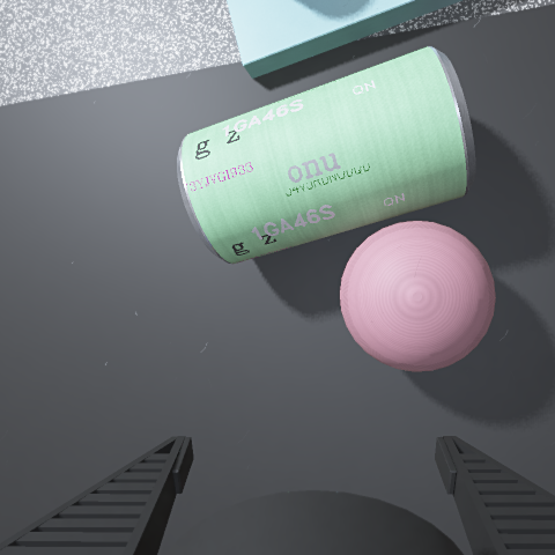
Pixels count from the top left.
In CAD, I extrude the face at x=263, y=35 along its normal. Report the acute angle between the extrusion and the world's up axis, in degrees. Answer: Approximately 0°.
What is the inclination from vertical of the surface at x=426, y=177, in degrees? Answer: Approximately 40°.
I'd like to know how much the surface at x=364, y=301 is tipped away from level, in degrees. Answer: Approximately 37°.
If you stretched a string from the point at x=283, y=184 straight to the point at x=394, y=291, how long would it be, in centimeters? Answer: Approximately 6.3 centimetres.
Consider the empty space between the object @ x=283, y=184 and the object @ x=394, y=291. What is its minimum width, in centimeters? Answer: Approximately 0.4 centimetres.
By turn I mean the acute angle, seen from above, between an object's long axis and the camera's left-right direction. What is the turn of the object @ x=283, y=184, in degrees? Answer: Approximately 15°.
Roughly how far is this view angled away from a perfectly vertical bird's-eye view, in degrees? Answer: Approximately 16°.
